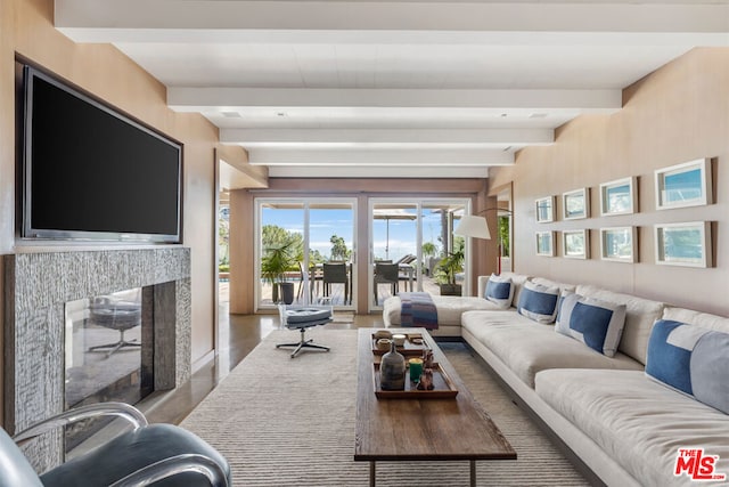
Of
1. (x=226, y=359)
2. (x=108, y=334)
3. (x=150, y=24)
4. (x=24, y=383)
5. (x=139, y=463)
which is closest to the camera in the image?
(x=139, y=463)

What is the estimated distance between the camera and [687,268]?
2.60m

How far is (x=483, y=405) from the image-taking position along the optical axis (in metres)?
2.97

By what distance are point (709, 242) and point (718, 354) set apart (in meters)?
0.89

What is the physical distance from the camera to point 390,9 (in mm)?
2096

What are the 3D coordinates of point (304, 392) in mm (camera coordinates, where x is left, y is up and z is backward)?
(495, -1235, -3166)

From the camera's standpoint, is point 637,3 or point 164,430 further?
point 637,3

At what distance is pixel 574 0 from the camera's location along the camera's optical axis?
2119 millimetres

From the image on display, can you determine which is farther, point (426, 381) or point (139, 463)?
point (426, 381)

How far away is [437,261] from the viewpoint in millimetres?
7055

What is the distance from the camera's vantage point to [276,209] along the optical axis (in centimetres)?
693

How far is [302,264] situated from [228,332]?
1934mm

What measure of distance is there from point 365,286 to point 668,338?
16.3 feet

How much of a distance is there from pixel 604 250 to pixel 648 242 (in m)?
0.55

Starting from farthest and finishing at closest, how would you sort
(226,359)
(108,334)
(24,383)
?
(226,359)
(108,334)
(24,383)

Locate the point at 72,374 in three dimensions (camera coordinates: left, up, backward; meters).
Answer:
(1.87, -0.84, -2.45)

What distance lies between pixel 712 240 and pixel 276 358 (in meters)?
3.76

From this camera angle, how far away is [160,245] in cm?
314

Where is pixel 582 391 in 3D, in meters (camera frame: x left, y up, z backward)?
(-1.18, -0.80, -2.07)

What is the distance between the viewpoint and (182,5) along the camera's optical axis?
2.10 m

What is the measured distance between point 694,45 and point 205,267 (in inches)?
170

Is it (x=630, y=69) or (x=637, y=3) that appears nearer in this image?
(x=637, y=3)

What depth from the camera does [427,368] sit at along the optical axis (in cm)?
239
